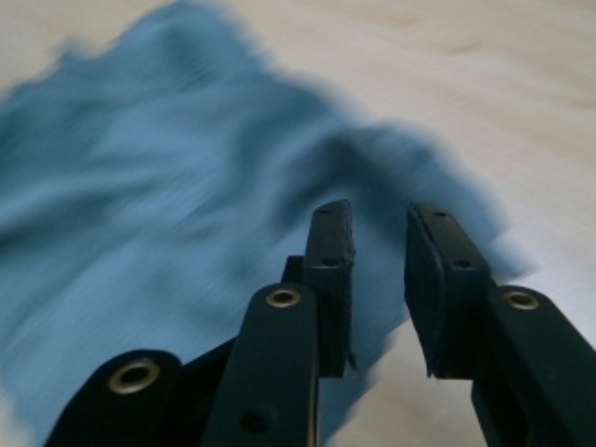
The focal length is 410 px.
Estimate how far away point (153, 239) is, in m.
0.165
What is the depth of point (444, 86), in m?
0.190
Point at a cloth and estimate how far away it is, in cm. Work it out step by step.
Location: (148, 170)
Edge pixels: (13, 400), (342, 114)
Size in the image = √((342 − 13)² + (400 − 114)²) = 436 px
Actual size ≈ 17.0 cm
Distance = focal length × actual size ÷ size in the image = 410 × 17.0 ÷ 436 = 16.0 cm
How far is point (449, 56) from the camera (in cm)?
19.6
